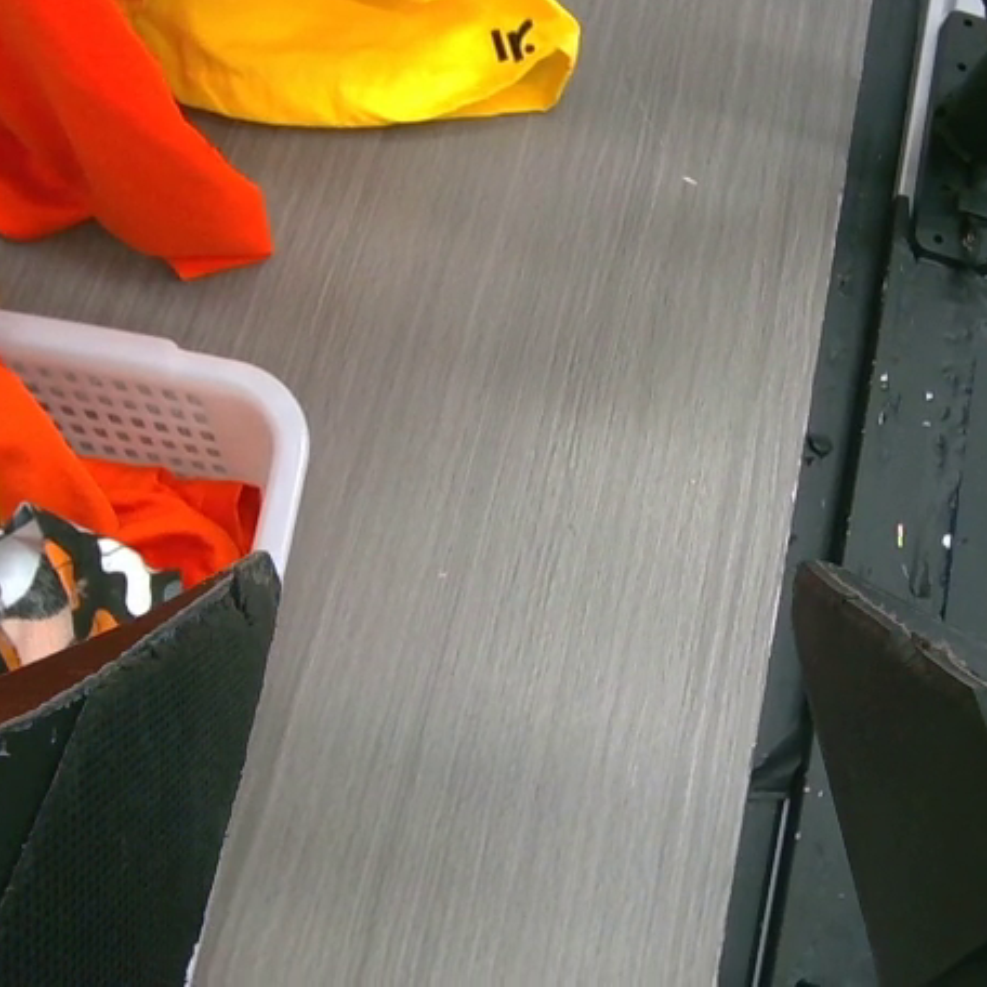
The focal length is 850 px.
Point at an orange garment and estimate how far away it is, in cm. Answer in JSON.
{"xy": [81, 133], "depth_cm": 32.2}
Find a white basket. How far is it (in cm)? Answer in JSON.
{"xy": [130, 397], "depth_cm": 35.8}
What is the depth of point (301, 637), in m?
0.42
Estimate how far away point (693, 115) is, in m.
0.54
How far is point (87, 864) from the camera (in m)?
0.09
